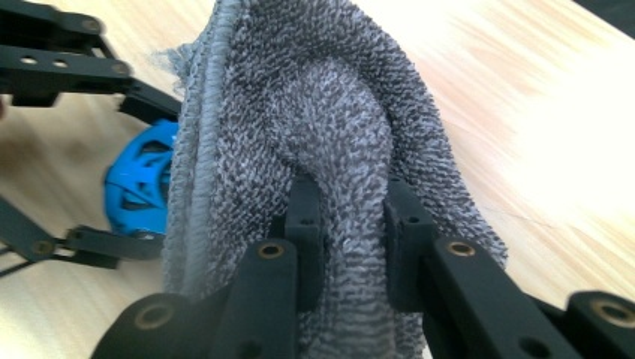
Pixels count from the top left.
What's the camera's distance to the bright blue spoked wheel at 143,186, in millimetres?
Close to 159 millimetres.
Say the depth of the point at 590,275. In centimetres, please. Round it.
18 centimetres.
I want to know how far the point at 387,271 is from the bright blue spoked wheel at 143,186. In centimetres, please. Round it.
Roughly 13 centimetres.
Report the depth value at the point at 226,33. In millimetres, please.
82 millimetres from the camera.
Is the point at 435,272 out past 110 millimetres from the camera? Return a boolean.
False
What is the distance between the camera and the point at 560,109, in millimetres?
I'd say 220 millimetres.
